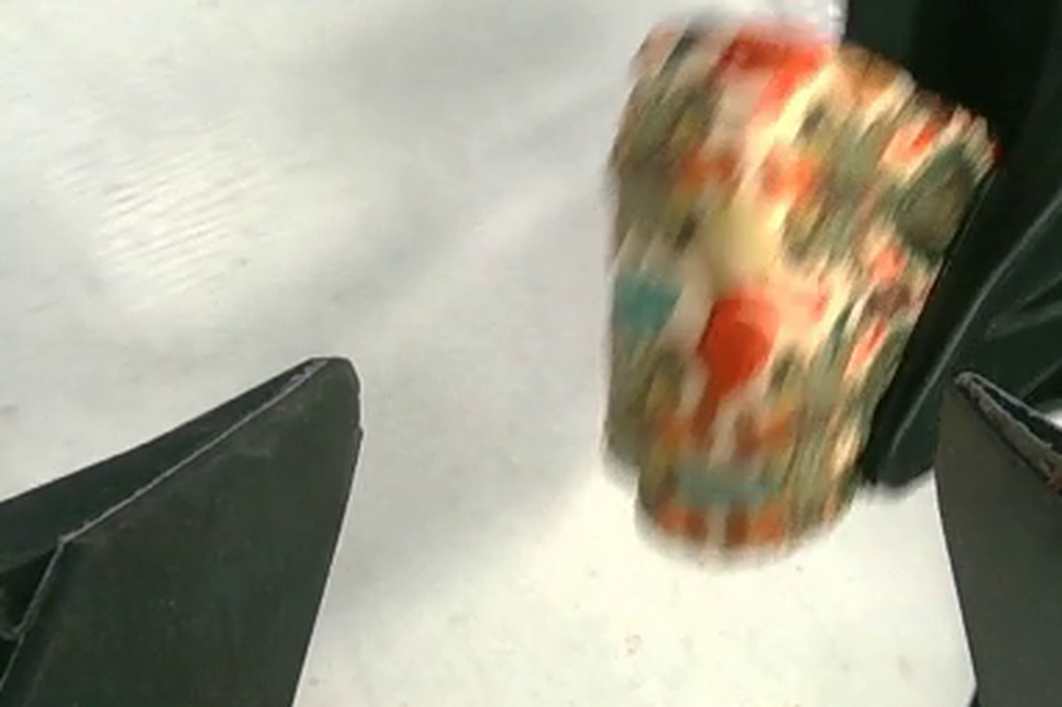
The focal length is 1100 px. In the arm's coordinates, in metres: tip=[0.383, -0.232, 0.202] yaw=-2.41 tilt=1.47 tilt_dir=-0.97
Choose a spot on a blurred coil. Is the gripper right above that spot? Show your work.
Blurred coil: at (772, 284)
Where the gripper would land: (53, 585)
Gap right in the image ≈ 0.011 m
Gap up in the image ≈ 0.017 m
Image right, in the arm's axes = (cos(yaw), sin(yaw)) = (cos(-2.41), sin(-2.41)) = (-0.744, -0.668)
Image up, in the arm's axes = (-sin(yaw), cos(yaw)) = (0.668, -0.744)
Move = gap right × image right + gap up × image up = 0.011 × (-0.744, -0.668) + 0.017 × (0.668, -0.744) = (0.003, -0.020) m
Target = tip + move = (0.383, -0.232) + (0.003, -0.020) = (0.386, -0.252) m
Length of the move = √(0.003² + (-0.020)²) = 0.02022 m
Lined up (within 0.02 m)? 0.02022 ≥ 0.02, so no
